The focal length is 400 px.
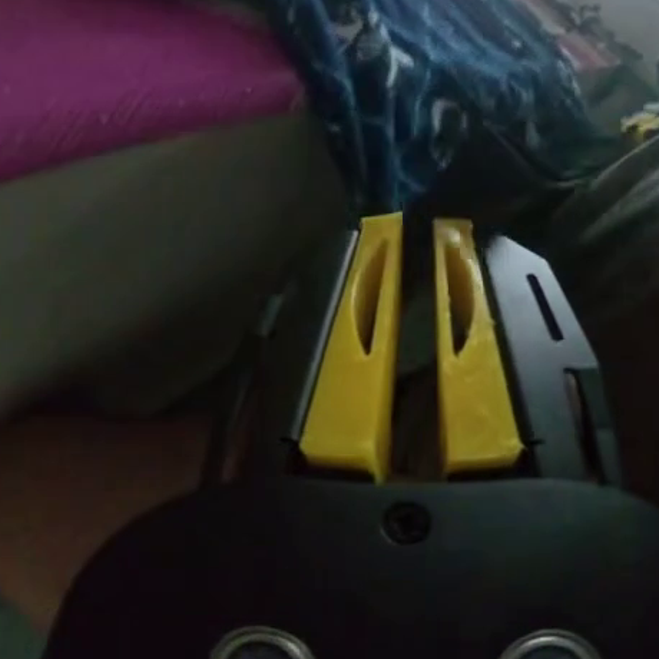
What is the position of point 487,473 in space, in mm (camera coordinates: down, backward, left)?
(26, -67, -26)

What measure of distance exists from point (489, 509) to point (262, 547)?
0.032 meters

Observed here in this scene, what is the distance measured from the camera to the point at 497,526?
0.171 ft

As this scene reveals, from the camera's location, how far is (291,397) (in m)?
0.080

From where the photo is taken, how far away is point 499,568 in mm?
48

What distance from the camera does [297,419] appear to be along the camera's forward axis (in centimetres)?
7.7

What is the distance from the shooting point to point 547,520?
0.051 meters

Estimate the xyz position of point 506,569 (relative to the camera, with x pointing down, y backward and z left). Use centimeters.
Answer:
(3.4, -4.8, -2.1)

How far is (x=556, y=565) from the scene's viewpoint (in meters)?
0.047

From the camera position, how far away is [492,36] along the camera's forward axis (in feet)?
1.042

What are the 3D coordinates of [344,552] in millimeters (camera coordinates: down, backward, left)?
(31, -54, -1)

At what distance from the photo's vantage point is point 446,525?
54 millimetres

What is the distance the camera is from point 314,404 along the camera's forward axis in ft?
0.260
